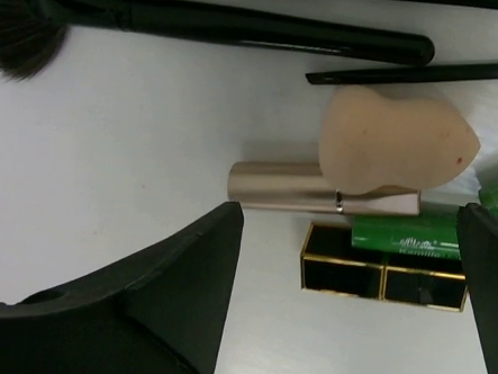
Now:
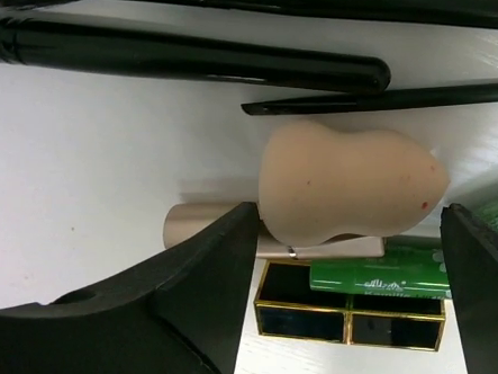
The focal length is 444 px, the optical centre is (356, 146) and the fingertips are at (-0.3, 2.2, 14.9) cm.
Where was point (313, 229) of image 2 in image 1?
[361, 180]
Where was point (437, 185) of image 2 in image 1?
[471, 144]
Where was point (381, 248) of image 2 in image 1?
[417, 207]
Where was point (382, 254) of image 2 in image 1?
[417, 213]
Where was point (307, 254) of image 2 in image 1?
[352, 209]
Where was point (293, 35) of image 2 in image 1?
[355, 14]
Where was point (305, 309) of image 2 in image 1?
[345, 263]
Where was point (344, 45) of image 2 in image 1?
[396, 24]
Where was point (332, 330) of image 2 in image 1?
[367, 285]
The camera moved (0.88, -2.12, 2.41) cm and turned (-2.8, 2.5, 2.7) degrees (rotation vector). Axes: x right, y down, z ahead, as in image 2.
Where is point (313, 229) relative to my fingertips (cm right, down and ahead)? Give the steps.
Match in image 1: (361, 180)
Lens distortion: small
Corrected for the turn = (361, 180) rotated by (2.8, -2.5, -2.7) degrees = (343, 158)
Shift in y = 158 - 229 = -71 px
Pixels from centre = 158 - 146 = 12 px
Depth = (focal length × move down - pixels from centre × move ahead) / shift = (444 × (-2.12) - 12 × 2.41) / (-71) = (-941.28 - 28.92) / (-71) = -970.2 / (-71) = 13.7 cm
Right of the camera = (x - centre x) × depth / focal length = (313 - 356) × 13.7 / 444 = -1.3 cm
Down from the camera = (y - centre y) × depth / focal length = (229 - 146) × 13.7 / 444 = 2.6 cm
Offset = (right, down, depth) - fingertips = (-1.3, 2.6, 13.7) - (-0.3, 2.2, 14.9) = (-1.0, 0.4, -1.2) cm
Is that point where the fingertips would close? yes
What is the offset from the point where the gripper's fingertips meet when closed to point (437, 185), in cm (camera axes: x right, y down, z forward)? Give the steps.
Match in image 1: (471, 144)
Lens distortion: small
Corrected for the turn = (471, 144) rotated by (2.8, -2.5, -2.7) degrees = (450, 117)
Shift in y = 117 - 185 = -68 px
Pixels from centre = 117 - 146 = -29 px
Depth = (focal length × move down - pixels from centre × move ahead) / shift = (444 × (-2.12) - (-29) × 2.41) / (-68) = (-941.28 - (-69.89)) / (-68) = -871.39 / (-68) = 12.8 cm
Right of the camera = (x - centre x) × depth / focal length = (437 - 356) × 12.8 / 444 = 2.3 cm
Down from the camera = (y - centre y) × depth / focal length = (185 - 146) × 12.8 / 444 = 1.1 cm
Offset = (right, down, depth) - fingertips = (2.3, 1.1, 12.8) - (-0.3, 2.2, 14.9) = (2.6, -1.1, -2.1) cm
Is that point where the fingertips would close? no
